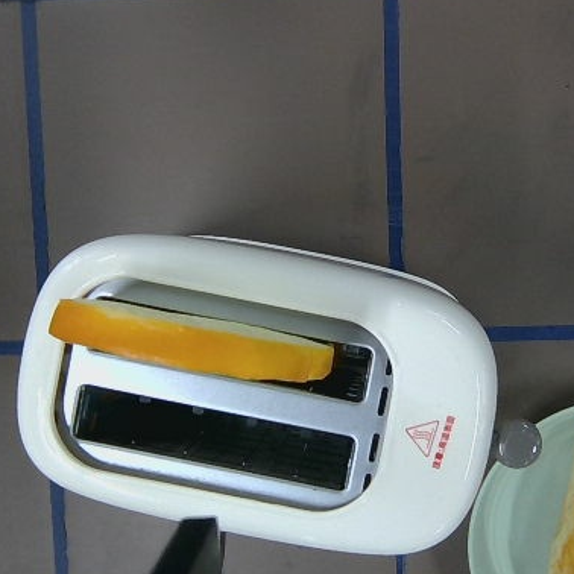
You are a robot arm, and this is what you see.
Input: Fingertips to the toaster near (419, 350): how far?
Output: Roughly 161 mm
